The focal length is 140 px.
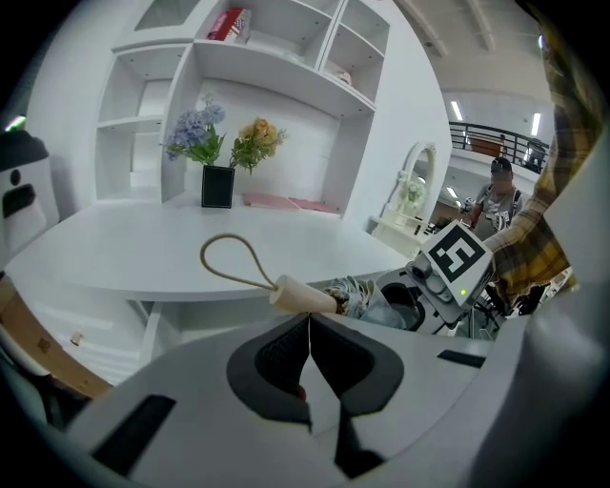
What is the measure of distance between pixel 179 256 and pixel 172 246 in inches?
1.46

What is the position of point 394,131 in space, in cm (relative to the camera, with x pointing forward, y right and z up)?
(78.6, 64.1, 80.9)

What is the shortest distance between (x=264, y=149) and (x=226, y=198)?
18.4 centimetres

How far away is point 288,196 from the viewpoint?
28.36 inches

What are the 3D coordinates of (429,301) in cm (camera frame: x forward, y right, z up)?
(14.0, 15.6, -7.5)

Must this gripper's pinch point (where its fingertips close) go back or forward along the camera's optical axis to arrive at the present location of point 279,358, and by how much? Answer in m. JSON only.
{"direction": "back", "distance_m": 0.042}

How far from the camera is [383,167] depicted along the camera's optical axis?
35.62 inches

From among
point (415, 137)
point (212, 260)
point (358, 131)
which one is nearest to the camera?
point (212, 260)

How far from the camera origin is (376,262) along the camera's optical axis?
0.986 ft

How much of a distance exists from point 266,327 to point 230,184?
1.327 feet

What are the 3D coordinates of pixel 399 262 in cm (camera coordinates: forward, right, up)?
(34.0, 25.0, -5.3)

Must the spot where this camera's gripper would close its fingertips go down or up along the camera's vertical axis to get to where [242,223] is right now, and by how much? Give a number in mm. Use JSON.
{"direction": "up", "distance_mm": 99}

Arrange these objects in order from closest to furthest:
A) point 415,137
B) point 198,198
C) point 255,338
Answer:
point 255,338, point 198,198, point 415,137

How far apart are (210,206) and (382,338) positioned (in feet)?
1.520

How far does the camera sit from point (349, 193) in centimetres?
62.2

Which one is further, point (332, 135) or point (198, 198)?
point (332, 135)

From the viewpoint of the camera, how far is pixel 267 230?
0.322 meters

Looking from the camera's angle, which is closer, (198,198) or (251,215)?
(251,215)

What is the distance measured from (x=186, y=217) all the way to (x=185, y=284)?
0.753 ft

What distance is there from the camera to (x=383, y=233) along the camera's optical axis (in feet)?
3.319

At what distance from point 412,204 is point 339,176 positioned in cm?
83.7

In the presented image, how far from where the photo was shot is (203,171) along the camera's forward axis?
0.312 meters

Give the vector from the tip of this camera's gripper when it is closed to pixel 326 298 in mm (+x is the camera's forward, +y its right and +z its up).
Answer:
(16, 11, 1)

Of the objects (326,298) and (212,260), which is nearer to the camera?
(326,298)

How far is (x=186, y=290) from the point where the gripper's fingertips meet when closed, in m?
0.139

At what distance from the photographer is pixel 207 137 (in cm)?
22.9

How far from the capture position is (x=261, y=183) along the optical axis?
0.635 m
